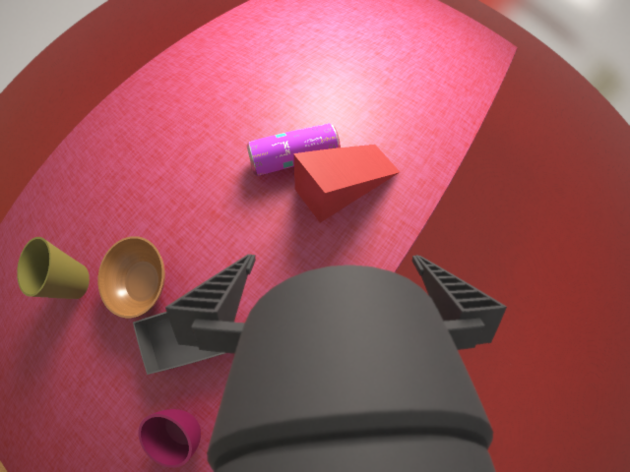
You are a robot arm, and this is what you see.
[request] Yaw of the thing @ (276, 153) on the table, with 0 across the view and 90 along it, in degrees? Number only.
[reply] 18
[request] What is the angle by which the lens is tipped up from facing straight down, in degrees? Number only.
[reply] 19
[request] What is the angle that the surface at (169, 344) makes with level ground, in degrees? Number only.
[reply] 0
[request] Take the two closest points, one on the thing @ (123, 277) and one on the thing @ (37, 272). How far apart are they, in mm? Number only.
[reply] 48
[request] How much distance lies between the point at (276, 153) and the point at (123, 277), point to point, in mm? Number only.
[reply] 294
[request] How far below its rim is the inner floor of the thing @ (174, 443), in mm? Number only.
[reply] 59
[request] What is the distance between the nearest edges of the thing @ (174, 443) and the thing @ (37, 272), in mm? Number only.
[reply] 213
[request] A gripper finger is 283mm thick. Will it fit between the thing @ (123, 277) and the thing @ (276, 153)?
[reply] no
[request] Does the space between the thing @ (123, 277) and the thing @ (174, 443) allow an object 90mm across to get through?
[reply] yes
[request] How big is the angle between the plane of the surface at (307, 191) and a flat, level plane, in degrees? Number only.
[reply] 90
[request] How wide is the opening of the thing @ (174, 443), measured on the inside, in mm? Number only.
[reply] 66
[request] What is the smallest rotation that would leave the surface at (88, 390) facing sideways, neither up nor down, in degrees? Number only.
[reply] 90
